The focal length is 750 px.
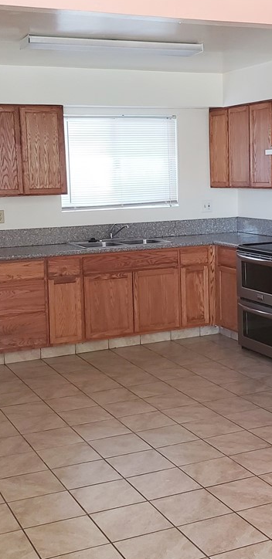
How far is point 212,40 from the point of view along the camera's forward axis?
505 cm

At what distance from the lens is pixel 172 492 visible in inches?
143

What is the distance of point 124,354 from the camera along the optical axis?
623 cm

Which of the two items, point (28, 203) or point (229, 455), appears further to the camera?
point (28, 203)

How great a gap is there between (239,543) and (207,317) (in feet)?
11.9

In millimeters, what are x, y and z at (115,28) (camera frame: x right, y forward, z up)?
(-125, 4470, 1520)

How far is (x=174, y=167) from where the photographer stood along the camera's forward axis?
7109 mm

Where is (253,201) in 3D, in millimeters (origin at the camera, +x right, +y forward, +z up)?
(1112, 7024, 740)

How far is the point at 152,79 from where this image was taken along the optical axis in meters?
6.63

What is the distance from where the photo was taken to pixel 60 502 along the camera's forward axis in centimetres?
358

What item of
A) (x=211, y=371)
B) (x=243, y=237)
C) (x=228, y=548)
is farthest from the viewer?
(x=243, y=237)

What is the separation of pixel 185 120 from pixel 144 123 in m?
0.43

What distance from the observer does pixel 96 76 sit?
639 cm

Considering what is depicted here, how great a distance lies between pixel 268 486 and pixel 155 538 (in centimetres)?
69

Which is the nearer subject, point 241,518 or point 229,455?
point 241,518

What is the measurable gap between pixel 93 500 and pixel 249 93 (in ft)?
13.2

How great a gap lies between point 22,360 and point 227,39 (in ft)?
9.73

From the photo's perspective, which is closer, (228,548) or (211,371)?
(228,548)

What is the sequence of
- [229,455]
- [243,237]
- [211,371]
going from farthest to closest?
[243,237], [211,371], [229,455]

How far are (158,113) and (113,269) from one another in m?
1.70

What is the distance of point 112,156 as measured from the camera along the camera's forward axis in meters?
6.82

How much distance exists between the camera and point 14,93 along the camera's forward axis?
19.9 feet

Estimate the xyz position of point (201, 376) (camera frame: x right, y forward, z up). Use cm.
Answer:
(47, 549, -70)
